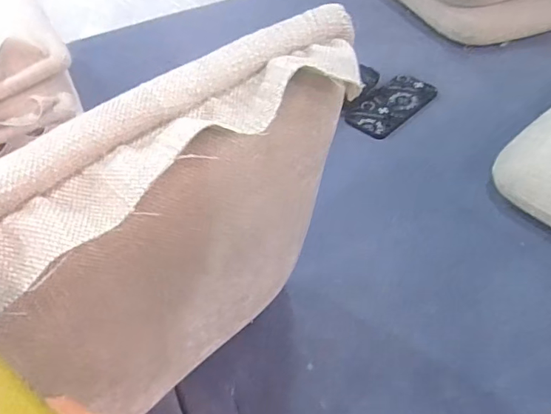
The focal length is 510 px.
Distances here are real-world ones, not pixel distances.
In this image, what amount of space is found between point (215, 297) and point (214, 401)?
18.2cm

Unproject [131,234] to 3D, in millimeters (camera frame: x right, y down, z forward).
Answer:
(-71, 13, 252)

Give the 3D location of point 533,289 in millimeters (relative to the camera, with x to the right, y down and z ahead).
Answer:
(314, 101, 619)

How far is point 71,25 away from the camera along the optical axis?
151.1 centimetres

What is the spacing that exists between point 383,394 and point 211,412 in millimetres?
180

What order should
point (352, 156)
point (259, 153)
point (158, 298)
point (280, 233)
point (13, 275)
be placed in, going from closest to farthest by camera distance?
point (13, 275), point (259, 153), point (158, 298), point (280, 233), point (352, 156)

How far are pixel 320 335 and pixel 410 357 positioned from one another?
0.331 ft

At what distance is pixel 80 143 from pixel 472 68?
0.87 meters

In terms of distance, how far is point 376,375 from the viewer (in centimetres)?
54.6

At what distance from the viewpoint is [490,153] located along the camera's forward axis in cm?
74.3

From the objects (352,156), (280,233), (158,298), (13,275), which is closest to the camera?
(13,275)

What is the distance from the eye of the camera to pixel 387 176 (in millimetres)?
737

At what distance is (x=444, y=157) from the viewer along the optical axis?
761 mm

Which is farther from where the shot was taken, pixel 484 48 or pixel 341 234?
pixel 484 48

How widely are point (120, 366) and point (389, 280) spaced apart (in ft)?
1.21

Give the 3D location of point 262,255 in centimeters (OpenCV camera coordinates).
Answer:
(-1.0, 4.0, 41.9)

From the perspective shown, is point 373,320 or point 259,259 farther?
point 373,320

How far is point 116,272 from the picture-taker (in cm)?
26.2

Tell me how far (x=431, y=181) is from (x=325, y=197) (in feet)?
0.51

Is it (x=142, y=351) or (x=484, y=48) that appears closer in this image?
(x=142, y=351)

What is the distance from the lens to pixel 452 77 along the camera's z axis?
0.92 metres

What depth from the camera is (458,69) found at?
3.094ft

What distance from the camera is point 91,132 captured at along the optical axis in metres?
0.23
